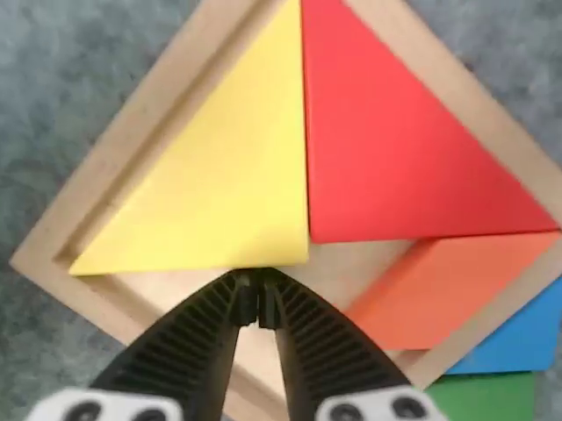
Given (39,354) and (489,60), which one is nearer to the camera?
(489,60)

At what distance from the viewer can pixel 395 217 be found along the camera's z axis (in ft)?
0.350

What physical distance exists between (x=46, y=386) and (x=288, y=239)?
98 millimetres

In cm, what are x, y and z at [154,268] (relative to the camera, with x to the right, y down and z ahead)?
(-3.8, 1.6, 11.1)

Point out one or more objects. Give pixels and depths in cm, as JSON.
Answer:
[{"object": "red triangle", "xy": [386, 139], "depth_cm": 10.1}, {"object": "square wooden tray", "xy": [88, 211], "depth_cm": 10.7}, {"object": "yellow triangle", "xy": [219, 175], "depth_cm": 10.4}]

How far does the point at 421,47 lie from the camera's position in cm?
9.6

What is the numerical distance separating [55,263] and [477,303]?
0.121m

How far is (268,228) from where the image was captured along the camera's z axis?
108mm

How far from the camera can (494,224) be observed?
0.108 metres

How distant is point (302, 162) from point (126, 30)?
2.24 inches

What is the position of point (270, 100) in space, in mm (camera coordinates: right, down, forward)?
(-5, -28, 99)

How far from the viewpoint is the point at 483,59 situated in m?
0.106

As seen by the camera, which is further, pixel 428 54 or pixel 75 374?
pixel 75 374

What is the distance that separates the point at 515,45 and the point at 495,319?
77 mm

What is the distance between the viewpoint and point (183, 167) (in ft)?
0.339

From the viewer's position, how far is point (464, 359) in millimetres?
123

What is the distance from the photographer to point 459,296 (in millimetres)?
115
